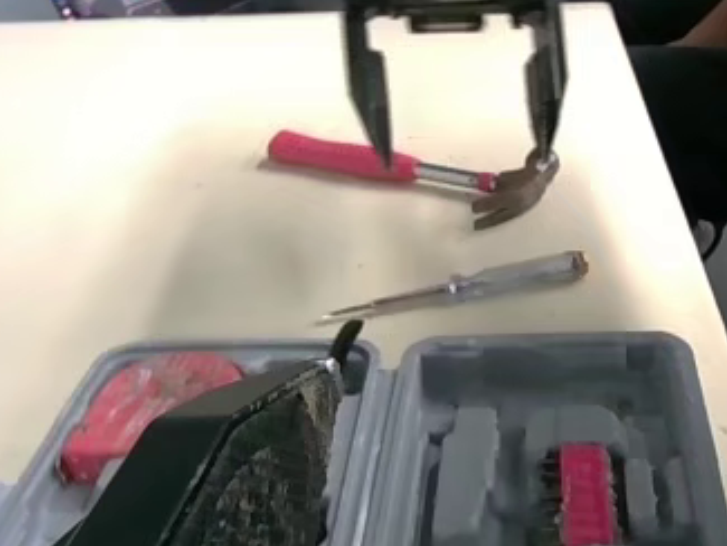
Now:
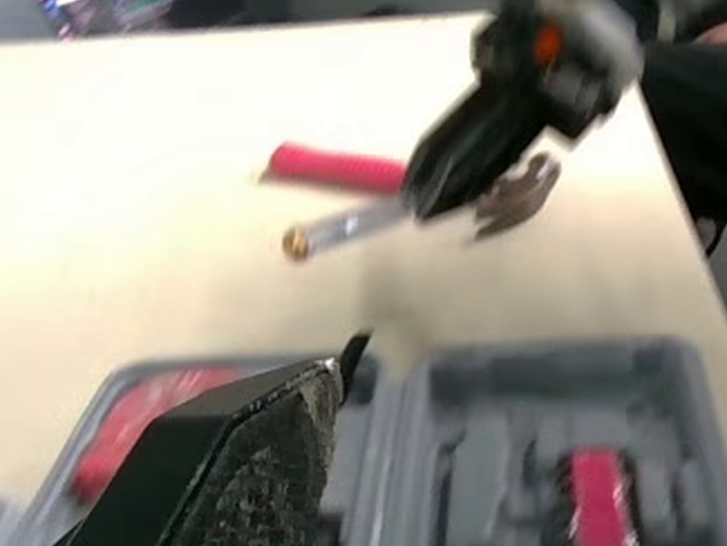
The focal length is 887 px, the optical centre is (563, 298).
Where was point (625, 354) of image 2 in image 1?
[616, 350]
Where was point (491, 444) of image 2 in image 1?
[479, 435]
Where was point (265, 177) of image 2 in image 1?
[262, 164]
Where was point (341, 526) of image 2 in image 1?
[327, 514]
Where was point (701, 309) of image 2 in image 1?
[695, 309]
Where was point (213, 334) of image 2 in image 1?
[205, 319]
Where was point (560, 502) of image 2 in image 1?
[546, 495]
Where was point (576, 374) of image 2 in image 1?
[567, 369]
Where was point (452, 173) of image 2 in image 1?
moved
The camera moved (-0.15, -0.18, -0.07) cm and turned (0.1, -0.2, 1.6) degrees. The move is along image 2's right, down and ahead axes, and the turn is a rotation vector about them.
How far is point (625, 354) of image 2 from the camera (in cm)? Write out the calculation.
Same point in image 1: (616, 350)
Lens distortion: small
With the camera's turn undone = (616, 350) rotated by (-0.1, 0.2, -1.6) degrees = (621, 350)
Disparity in x = 621 - 625 = -4 px, too small to triangulate
Depth by eye ≈ 35.3 cm
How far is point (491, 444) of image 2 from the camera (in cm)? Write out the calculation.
Same point in image 1: (479, 435)
Lens distortion: small
With the camera's turn undone = (479, 435) rotated by (-0.1, 0.2, -1.6) degrees = (486, 439)
Disparity in x = 486 - 491 = -5 px, too small to triangulate
Depth by eye ≈ 32.2 cm
